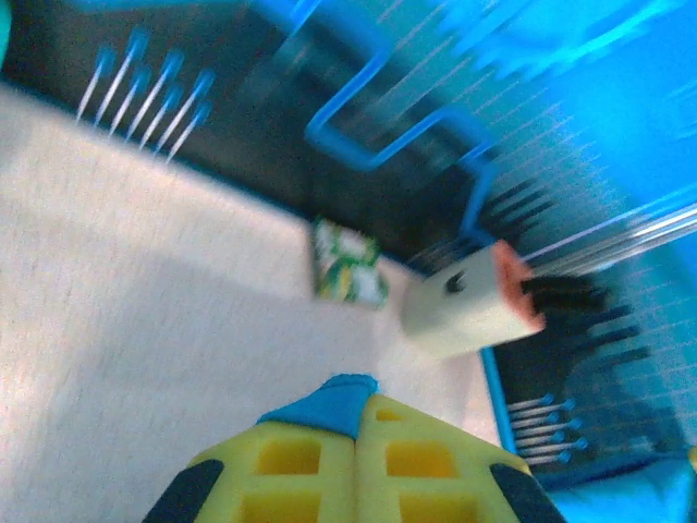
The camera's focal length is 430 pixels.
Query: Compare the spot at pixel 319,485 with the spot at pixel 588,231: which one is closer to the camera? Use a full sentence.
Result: Between the spot at pixel 588,231 and the spot at pixel 319,485, the nearer to the camera turns out to be the spot at pixel 319,485.
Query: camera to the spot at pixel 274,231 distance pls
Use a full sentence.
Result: Measured from the camera, the spot at pixel 274,231 is 642 millimetres away.
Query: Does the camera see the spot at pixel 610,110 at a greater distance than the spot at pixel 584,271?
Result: no
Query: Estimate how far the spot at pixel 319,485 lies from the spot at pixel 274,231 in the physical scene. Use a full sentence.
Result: Between the spot at pixel 274,231 and the spot at pixel 319,485, the distance is 599 millimetres.
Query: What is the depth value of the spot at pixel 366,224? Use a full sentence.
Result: The camera is separated from the spot at pixel 366,224 by 752 millimetres.
